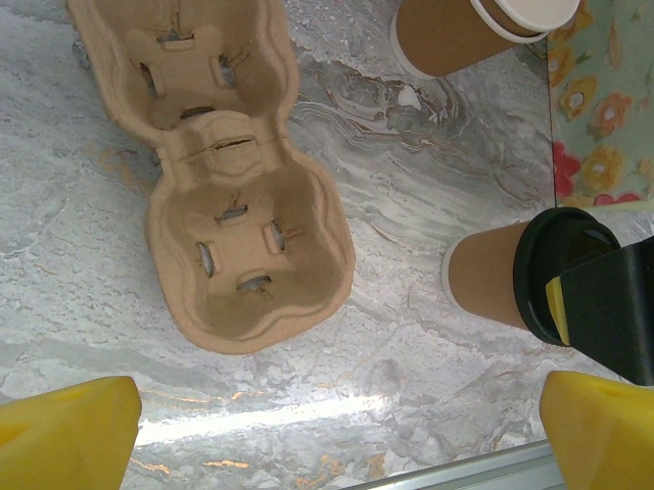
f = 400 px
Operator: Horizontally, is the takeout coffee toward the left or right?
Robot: right
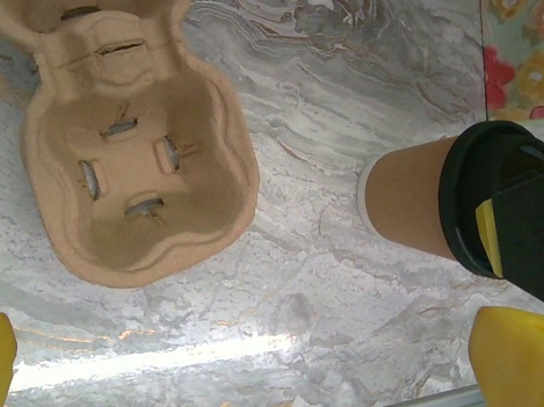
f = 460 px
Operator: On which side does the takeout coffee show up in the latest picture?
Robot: right
